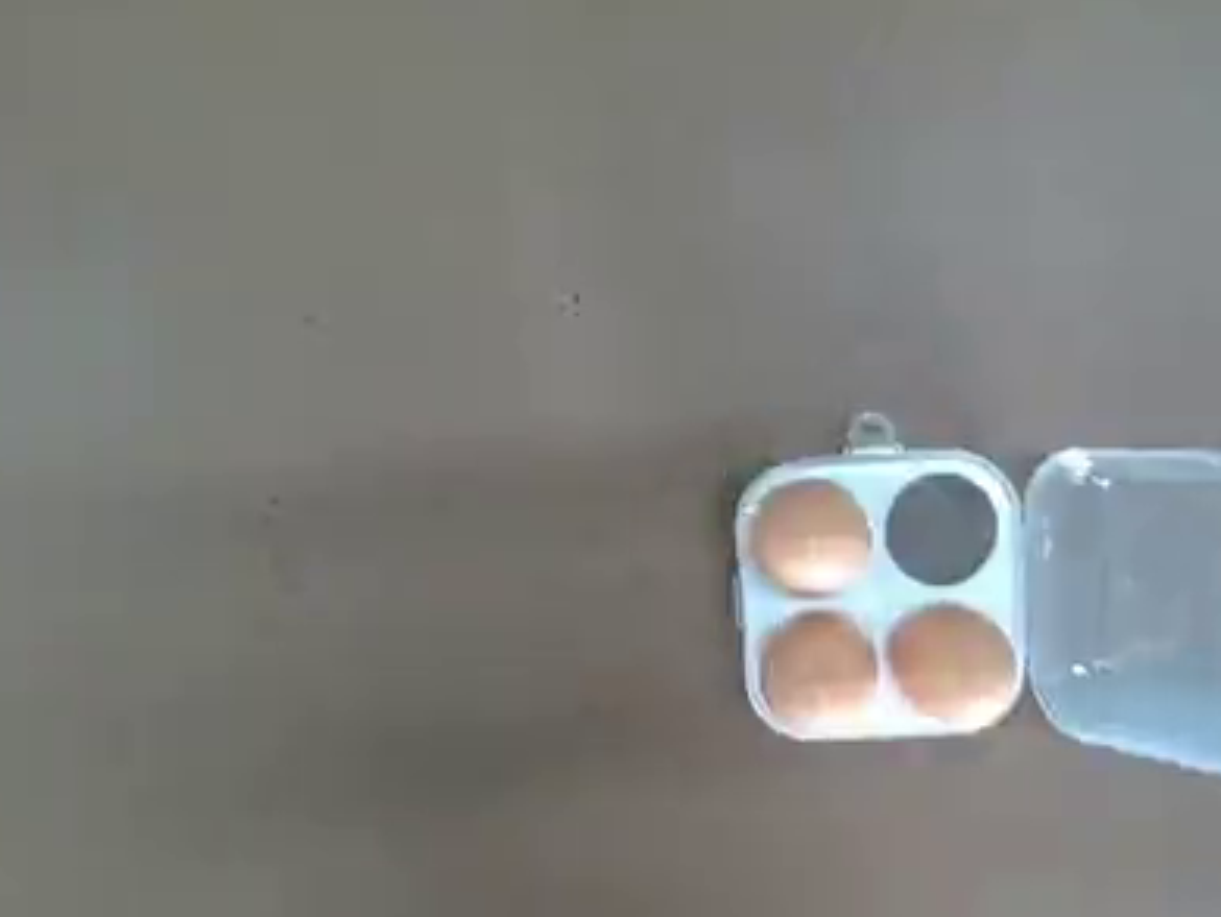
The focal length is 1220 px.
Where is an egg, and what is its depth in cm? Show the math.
Pixel: (812, 530)
Edges: (749, 536), (868, 536)
Apparent span = 868 − 749 = 119 px
Real span ≈ 4.2 cm
Distance = focal length × real span ÷ apparent span = 1220 × 4.2 ÷ 119 = 43.1 cm
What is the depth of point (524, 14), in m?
0.427
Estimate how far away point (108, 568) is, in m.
0.476
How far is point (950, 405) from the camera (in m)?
0.452
